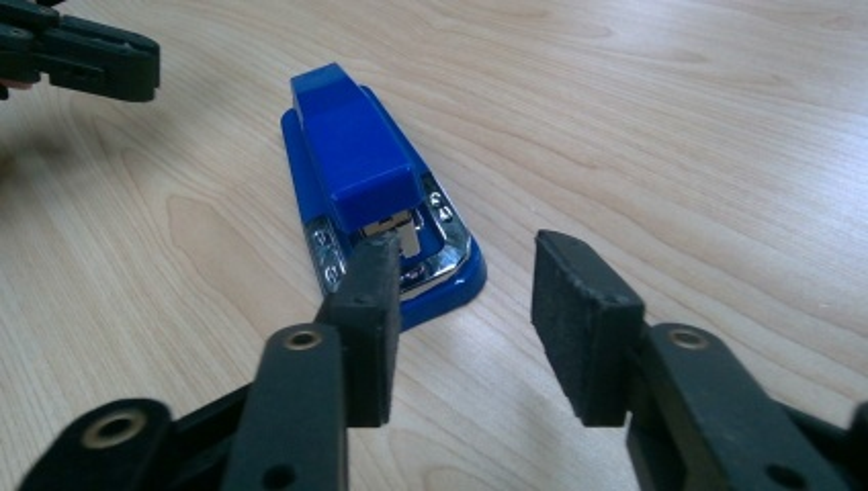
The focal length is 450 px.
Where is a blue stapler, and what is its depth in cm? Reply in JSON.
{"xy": [369, 191], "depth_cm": 11.4}
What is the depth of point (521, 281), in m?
0.16
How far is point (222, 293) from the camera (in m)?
0.17
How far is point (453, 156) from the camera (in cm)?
20.1
